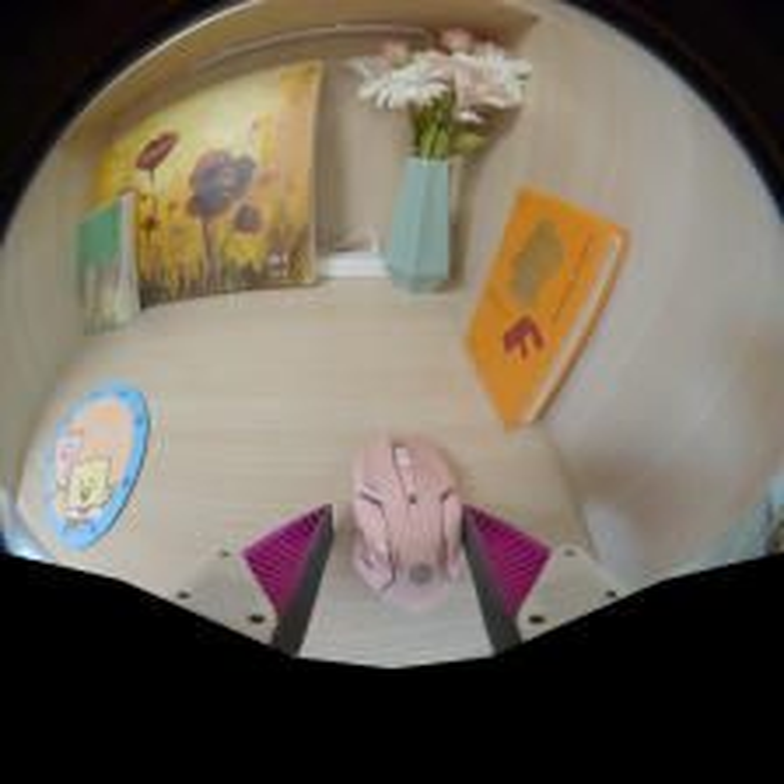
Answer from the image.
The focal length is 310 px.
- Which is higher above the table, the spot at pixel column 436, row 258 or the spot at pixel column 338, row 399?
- The spot at pixel column 436, row 258 is higher.
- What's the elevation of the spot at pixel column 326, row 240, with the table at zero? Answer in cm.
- Its height is 4.6 centimetres.
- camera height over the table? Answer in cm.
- The camera is at 20.1 centimetres.
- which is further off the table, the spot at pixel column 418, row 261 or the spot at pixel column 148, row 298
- The spot at pixel column 418, row 261 is higher.
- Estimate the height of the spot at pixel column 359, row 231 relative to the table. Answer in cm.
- Its height is 6.1 centimetres.
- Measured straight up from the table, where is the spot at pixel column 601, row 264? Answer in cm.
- It's 16.4 centimetres up.
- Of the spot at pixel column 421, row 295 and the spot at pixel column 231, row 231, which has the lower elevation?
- It's the spot at pixel column 421, row 295.
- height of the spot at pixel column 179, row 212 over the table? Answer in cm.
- It's 15.3 centimetres up.
